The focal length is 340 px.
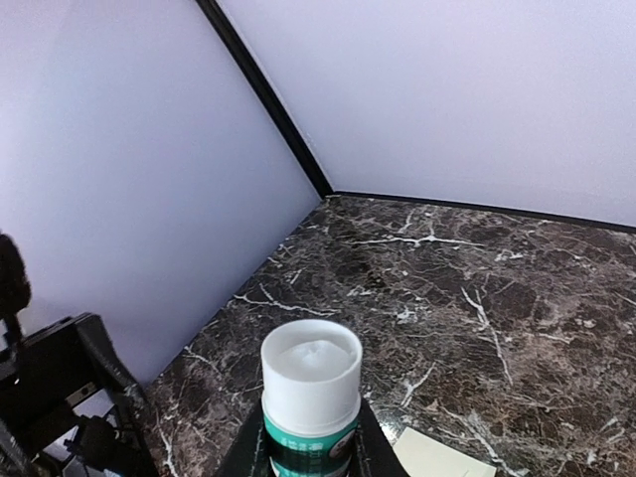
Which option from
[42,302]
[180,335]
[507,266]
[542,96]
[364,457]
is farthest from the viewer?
[180,335]

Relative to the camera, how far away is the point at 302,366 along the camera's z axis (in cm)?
6.7

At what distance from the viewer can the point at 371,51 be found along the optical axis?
510 millimetres

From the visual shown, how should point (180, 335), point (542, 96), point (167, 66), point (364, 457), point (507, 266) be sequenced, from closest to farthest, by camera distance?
point (364, 457)
point (542, 96)
point (507, 266)
point (167, 66)
point (180, 335)

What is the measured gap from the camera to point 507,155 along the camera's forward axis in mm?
473

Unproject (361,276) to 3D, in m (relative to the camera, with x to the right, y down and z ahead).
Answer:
(0.092, 0.065, 0.588)

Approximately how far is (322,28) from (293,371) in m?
0.620

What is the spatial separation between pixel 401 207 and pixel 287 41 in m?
0.414

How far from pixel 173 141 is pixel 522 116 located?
0.648m

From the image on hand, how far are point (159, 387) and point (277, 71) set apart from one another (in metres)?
0.736

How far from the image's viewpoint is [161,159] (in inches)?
25.62

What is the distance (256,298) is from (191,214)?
9.10 inches

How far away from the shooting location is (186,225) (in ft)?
2.321

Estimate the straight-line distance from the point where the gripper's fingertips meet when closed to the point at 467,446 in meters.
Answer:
0.317

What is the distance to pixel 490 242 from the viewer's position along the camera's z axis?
1.608 ft

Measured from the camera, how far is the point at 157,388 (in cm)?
62.6

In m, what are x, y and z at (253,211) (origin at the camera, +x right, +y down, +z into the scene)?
(-0.130, -0.067, 0.806)

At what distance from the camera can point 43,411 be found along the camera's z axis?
16.3 centimetres

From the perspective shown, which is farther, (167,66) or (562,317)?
(167,66)

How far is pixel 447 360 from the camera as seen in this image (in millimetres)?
390

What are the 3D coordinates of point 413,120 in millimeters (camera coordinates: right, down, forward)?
(187, -210, 562)

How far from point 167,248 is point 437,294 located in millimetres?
538

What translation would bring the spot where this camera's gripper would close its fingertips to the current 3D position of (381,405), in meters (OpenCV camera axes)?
(0.091, 0.159, 0.297)

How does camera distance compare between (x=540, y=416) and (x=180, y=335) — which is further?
(x=180, y=335)

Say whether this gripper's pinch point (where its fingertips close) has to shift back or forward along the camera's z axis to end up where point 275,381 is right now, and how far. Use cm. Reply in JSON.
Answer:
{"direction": "back", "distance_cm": 2.6}

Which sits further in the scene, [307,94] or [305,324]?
[307,94]

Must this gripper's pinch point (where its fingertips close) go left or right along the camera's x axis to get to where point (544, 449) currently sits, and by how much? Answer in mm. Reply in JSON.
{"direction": "right", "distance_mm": 242}
